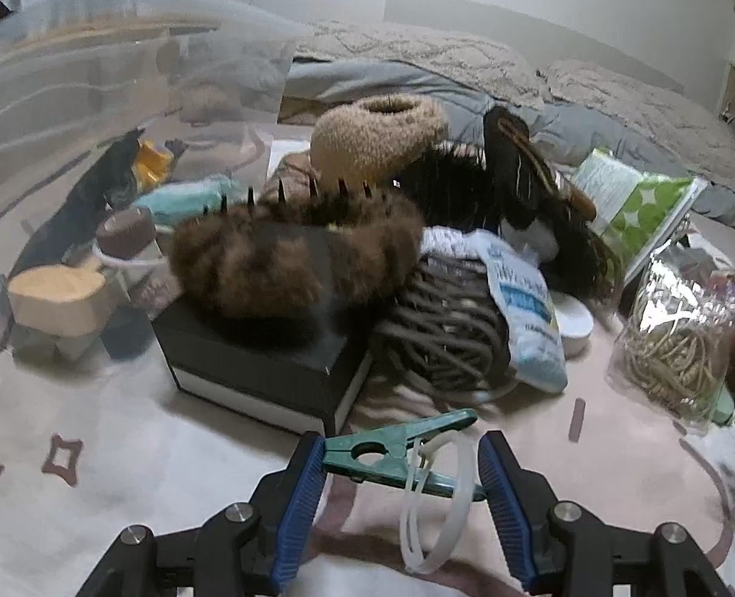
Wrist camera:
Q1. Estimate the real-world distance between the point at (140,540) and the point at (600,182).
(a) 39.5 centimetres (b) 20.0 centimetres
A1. (a) 39.5 centimetres

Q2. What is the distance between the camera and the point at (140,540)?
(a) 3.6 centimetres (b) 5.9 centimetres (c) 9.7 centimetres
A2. (b) 5.9 centimetres

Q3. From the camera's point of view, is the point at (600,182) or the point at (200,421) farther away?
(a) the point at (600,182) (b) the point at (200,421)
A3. (a) the point at (600,182)

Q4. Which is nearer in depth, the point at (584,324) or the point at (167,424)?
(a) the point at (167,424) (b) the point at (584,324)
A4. (a) the point at (167,424)

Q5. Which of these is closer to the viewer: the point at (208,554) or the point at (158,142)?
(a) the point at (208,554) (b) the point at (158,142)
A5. (a) the point at (208,554)

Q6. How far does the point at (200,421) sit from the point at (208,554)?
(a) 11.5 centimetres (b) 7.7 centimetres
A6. (a) 11.5 centimetres

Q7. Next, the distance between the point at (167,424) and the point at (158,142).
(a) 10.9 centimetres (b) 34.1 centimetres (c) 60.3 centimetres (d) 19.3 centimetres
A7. (b) 34.1 centimetres

